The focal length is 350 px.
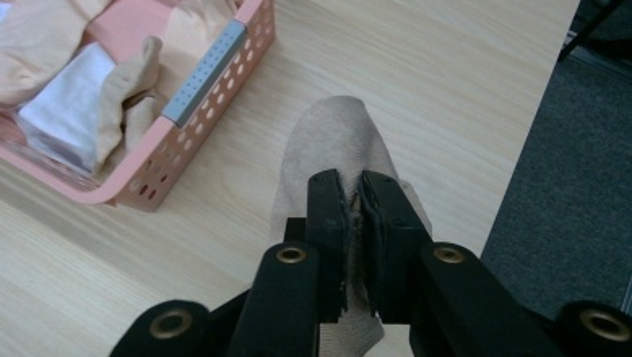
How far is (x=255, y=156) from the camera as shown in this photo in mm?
290

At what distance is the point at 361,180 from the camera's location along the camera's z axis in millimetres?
117

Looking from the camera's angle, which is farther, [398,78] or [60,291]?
[398,78]

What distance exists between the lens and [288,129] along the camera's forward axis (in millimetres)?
297

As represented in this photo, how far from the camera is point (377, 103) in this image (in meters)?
0.306

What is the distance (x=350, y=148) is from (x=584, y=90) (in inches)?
47.72

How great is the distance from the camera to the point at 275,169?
0.941 ft

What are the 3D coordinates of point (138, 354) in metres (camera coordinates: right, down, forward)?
(-0.026, 0.026, 0.052)

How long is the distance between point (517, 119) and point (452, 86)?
62 mm

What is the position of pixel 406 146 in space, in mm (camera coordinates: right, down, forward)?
(76, -27, 295)

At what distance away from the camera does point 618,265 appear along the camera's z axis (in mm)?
888

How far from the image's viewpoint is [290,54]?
12.50 inches

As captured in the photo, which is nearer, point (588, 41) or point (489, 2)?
point (489, 2)

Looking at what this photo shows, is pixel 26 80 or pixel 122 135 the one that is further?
pixel 26 80

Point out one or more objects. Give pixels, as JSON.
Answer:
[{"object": "sock", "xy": [340, 137]}]

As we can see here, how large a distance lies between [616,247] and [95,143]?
3.785 feet

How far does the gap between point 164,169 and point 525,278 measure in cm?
92.3

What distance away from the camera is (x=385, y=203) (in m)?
0.089
